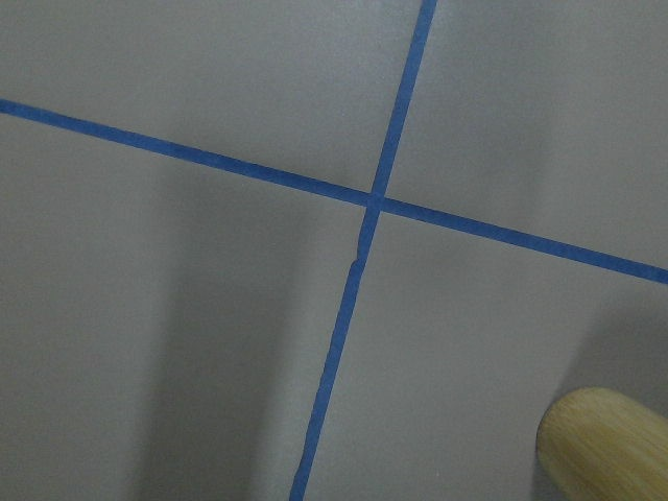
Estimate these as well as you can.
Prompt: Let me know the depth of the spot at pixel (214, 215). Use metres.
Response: 0.348

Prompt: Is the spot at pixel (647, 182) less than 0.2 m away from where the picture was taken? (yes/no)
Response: No.

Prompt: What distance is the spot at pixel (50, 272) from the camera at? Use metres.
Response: 0.355

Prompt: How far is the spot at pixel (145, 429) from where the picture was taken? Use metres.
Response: 0.356

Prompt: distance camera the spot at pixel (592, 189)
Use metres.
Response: 0.337

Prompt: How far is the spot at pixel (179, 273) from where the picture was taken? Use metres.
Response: 0.351

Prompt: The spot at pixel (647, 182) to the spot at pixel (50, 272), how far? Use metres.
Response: 0.433

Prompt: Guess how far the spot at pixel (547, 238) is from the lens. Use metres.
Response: 0.340

